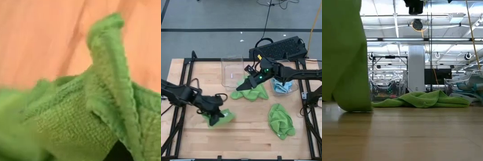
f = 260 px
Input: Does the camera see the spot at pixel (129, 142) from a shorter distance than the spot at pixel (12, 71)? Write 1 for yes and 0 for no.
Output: 1
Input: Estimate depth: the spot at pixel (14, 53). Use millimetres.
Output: 303
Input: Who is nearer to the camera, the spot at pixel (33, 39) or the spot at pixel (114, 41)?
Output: spot at pixel (114, 41)
